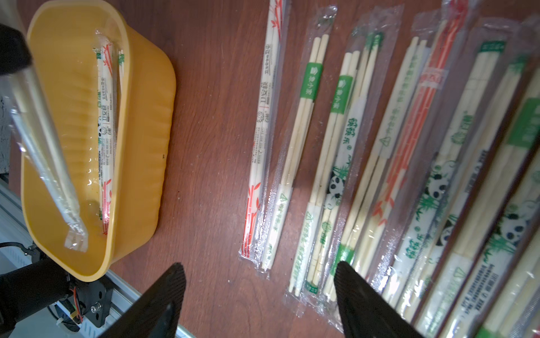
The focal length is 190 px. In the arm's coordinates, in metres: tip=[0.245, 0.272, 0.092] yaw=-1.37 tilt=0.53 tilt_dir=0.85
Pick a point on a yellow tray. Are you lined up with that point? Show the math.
Yellow tray: at (64, 24)
Spot straight below the gripper: (294, 222)
Offset right in the image ≈ -0.237 m
Offset up in the image ≈ 0.184 m
Image right, in the arm's axes = (cos(yaw), sin(yaw)) = (cos(-1.37), sin(-1.37)) = (0.199, -0.980)
Image up, in the arm's axes = (-sin(yaw), cos(yaw)) = (0.980, 0.199)
Move = offset right × image right + offset up × image up = -0.237 × (0.199, -0.980) + 0.184 × (0.980, 0.199) = (0.133, 0.269) m
Target = tip + move = (0.245, 0.272) + (0.133, 0.269) = (0.378, 0.541) m
Length of the move = √(0.133² + 0.269²) = 0.300 m
Lined up (within 0.02 m)? 0.300 ≥ 0.02, so no
